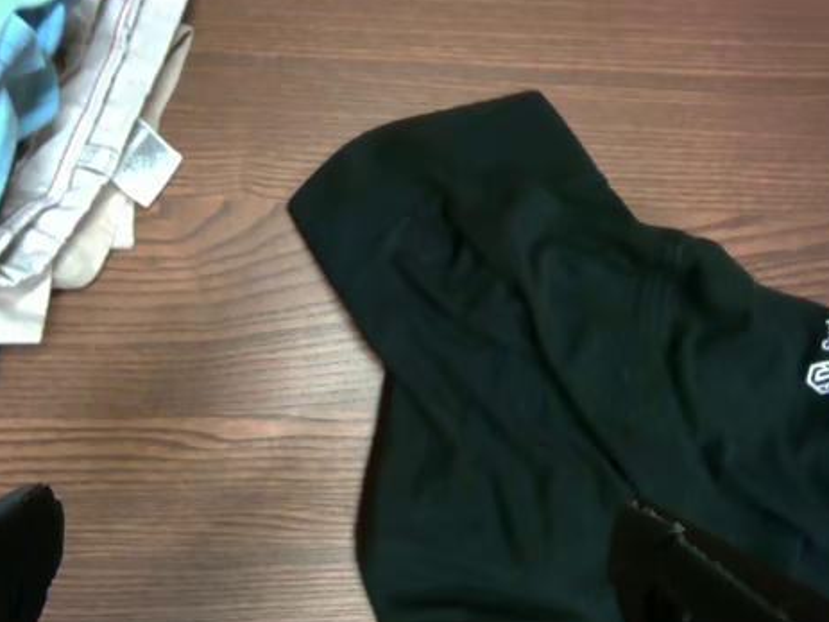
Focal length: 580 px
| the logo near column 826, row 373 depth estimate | 34 cm |
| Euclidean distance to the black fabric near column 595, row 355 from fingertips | 29 cm |
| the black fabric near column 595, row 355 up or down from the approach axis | down |
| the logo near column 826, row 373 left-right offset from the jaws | right: 29 cm |
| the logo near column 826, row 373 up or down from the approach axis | down |
